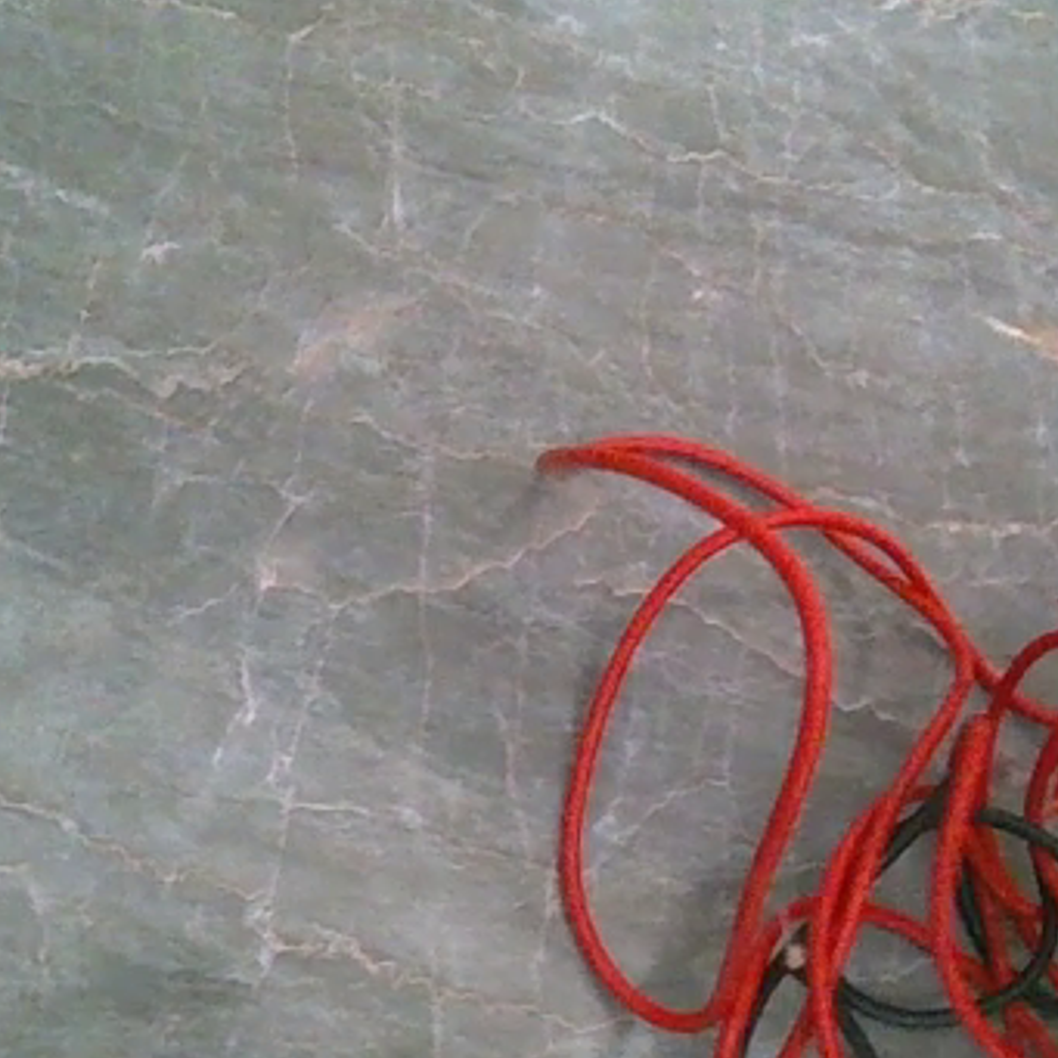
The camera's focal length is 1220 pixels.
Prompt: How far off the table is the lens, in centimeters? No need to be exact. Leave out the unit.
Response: 20

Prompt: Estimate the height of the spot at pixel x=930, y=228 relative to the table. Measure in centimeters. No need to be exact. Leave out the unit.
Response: 0

